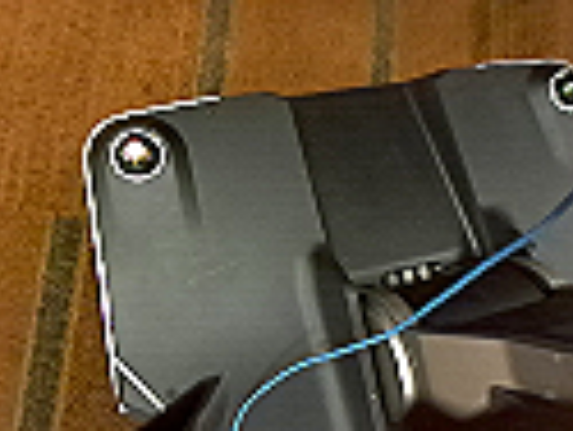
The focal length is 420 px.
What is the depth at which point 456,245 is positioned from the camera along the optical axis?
1.599 feet

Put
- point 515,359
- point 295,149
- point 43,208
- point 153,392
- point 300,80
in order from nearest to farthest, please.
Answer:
point 515,359
point 153,392
point 295,149
point 43,208
point 300,80

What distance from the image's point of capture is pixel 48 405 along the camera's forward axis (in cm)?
62.4

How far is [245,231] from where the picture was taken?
42.9 cm

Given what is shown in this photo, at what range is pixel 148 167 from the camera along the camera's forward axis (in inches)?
16.66

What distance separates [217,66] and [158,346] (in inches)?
20.83

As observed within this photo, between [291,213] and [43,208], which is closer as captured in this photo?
[291,213]

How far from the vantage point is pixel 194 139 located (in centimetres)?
44.3

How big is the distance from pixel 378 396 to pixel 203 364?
166mm

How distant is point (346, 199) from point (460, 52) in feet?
1.908

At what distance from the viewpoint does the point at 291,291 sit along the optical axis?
0.418 metres

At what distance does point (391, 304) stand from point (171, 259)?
0.707ft

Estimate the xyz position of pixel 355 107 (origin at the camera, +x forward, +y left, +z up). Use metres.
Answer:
(0.523, -0.086, 0.136)

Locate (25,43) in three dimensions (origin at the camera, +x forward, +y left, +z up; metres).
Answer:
(0.684, 0.432, 0.285)

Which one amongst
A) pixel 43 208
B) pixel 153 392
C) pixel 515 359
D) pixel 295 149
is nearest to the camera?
pixel 515 359

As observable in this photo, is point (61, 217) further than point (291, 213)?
Yes

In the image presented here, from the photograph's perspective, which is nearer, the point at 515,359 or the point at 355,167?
the point at 515,359

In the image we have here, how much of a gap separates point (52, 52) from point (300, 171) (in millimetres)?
521

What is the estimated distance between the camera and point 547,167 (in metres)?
0.513

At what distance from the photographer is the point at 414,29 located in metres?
0.849

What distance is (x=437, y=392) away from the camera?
312 millimetres

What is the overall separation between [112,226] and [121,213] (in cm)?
1.6

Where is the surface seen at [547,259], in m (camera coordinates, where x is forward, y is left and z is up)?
(0.480, -0.301, -0.050)
